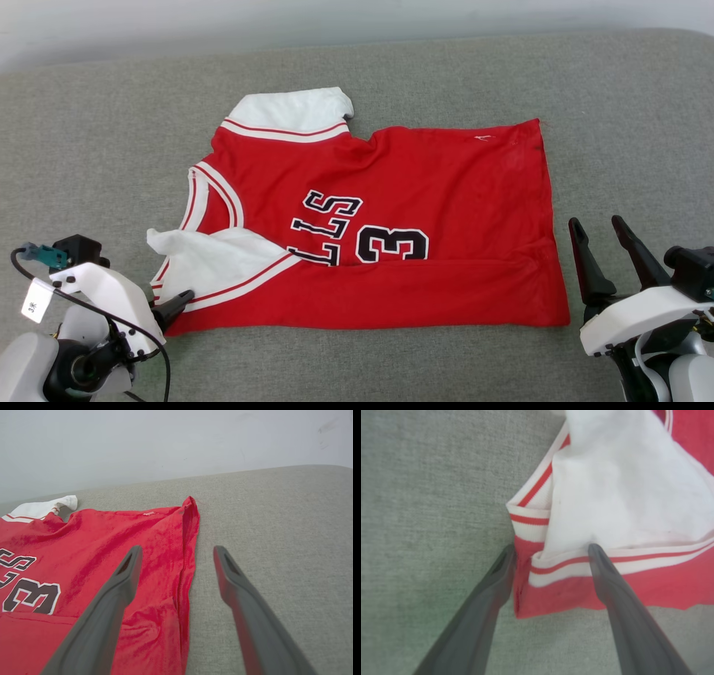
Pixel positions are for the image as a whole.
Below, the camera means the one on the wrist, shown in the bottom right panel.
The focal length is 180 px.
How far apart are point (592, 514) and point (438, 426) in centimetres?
9.0

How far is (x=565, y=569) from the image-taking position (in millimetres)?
110

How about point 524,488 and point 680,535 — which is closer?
point 524,488

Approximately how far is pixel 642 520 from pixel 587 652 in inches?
4.09

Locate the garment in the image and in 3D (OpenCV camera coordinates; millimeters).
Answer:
(693,575), at (139, 30, 145)

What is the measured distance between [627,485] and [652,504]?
23 millimetres

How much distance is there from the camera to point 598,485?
10.4 cm

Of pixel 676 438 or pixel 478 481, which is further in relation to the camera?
pixel 676 438

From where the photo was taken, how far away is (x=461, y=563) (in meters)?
0.098

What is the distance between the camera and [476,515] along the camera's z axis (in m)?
0.096

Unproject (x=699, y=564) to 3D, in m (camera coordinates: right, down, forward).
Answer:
(0.144, 0.020, 0.143)

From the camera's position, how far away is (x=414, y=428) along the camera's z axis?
85 millimetres

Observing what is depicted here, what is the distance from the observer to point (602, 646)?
0.135 meters

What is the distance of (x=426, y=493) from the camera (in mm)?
90

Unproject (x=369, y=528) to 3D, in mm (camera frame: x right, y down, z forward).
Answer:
(-75, -6, 87)

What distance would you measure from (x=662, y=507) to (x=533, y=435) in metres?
0.095

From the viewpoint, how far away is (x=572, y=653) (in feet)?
0.426
